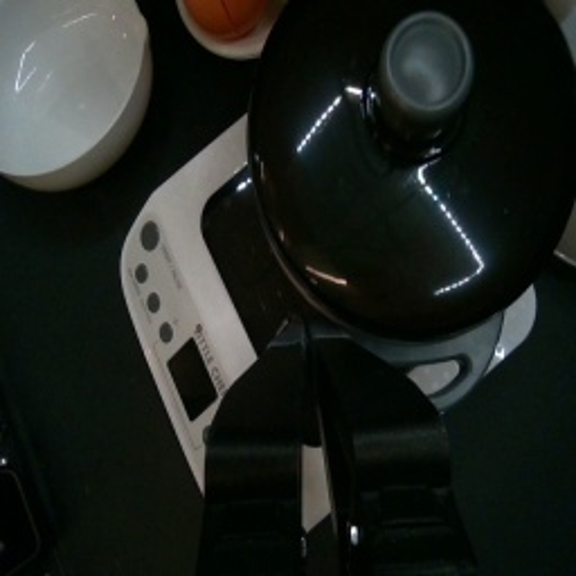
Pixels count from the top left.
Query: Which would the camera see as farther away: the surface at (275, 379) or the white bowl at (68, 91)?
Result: the white bowl at (68, 91)
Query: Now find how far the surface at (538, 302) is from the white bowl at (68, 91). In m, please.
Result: around 0.304 m
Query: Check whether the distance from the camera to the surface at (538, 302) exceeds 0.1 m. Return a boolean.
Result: true
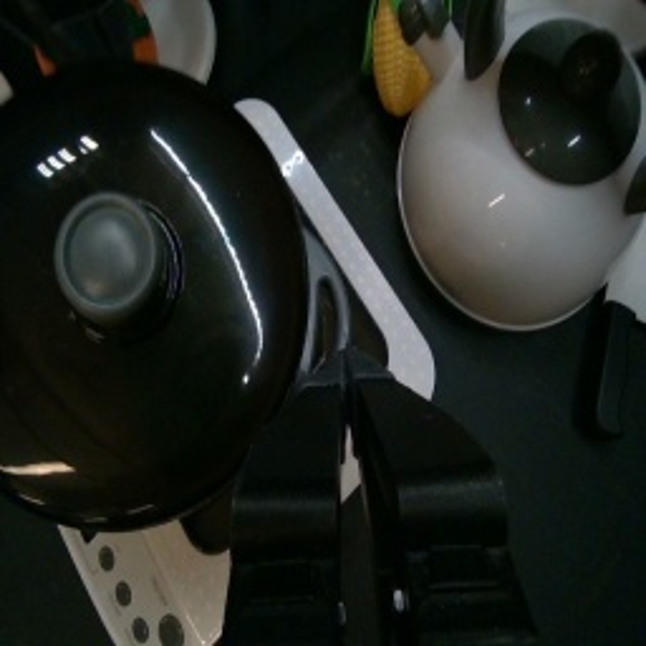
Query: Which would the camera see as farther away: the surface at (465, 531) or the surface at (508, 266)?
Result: the surface at (508, 266)
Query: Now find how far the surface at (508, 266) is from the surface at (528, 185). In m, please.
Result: around 0.026 m
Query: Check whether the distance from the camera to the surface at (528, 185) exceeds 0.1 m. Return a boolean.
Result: true
